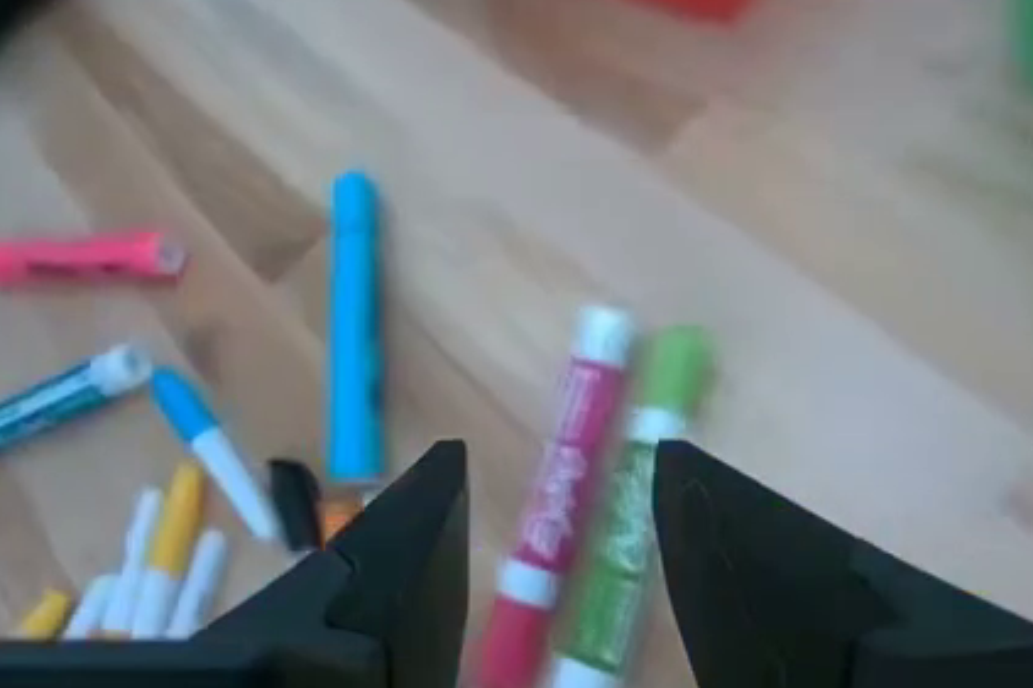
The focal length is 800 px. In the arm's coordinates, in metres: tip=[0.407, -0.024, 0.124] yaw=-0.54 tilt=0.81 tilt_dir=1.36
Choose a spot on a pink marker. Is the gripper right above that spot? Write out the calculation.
Pink marker: at (561, 473)
Where the gripper would land: (674, 569)
Offset right in the image ≈ -0.029 m
Offset up in the image ≈ 0.027 m
Image right, in the arm's axes = (cos(yaw), sin(yaw)) = (cos(-0.54), sin(-0.54)) = (0.858, -0.514)
Image up, in the arm's axes = (-sin(yaw), cos(yaw)) = (0.514, 0.858)
Move = offset right · image right + offset up · image up = -0.029 · (0.858, -0.514) + 0.027 · (0.514, 0.858) = (-0.011, 0.038) m
Target = tip + move = (0.407, -0.024) + (-0.011, 0.038) = (0.396, 0.014) m
Distance to move = √((-0.011)² + 0.038²) = 0.040 m
Lined up (within 0.02 m)? 0.040 ≥ 0.02, so no
